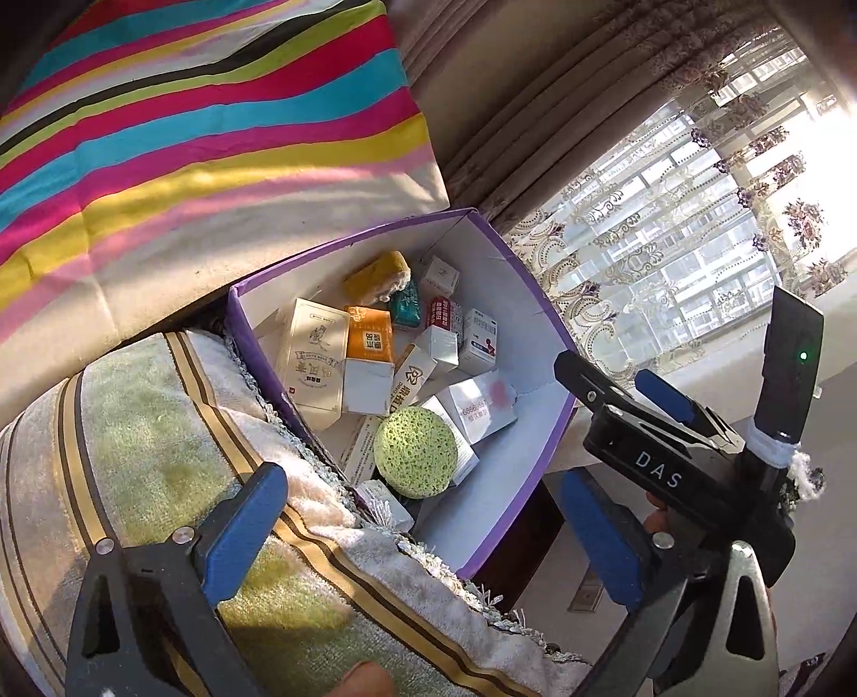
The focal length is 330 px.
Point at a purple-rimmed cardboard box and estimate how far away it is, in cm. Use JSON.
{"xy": [474, 514], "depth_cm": 26.1}
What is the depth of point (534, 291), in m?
0.372
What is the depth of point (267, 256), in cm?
19.4
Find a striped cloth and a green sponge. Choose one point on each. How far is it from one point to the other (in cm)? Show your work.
Striped cloth: at (180, 146), depth ≈ 17.3 cm
Green sponge: at (415, 446), depth ≈ 27.1 cm
Offset across the image ≈ 32.2 cm
Depth offset = 27.1 - 17.3 = 9.8 cm
Straight-line distance = √(offset across the image² + depth offset²) = √(32.2² + 9.8²) = 33.7 cm
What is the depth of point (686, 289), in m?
0.734
